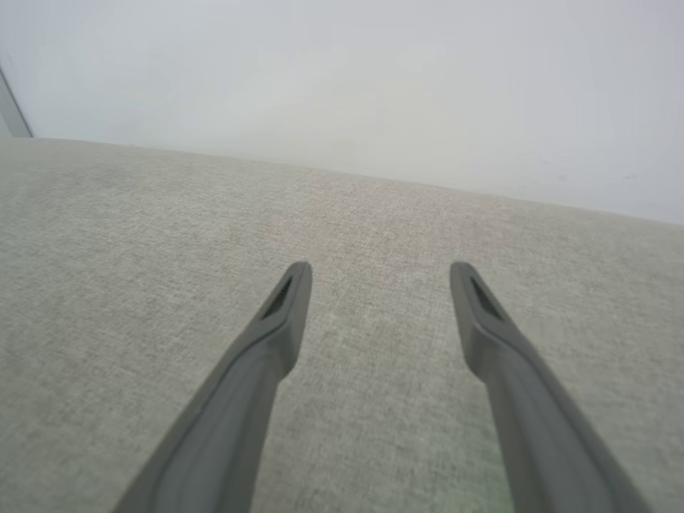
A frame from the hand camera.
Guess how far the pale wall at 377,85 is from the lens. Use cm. Roughly 41.7 centimeters from the viewpoint.
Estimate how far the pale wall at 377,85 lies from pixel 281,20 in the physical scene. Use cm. approx 14.3 centimeters
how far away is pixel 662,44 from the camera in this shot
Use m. Approximately 0.289 meters.
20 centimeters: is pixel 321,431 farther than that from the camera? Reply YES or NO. NO.
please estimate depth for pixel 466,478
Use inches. Somewhere near 3.6 inches.
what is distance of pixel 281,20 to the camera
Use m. 0.424 meters from the camera.
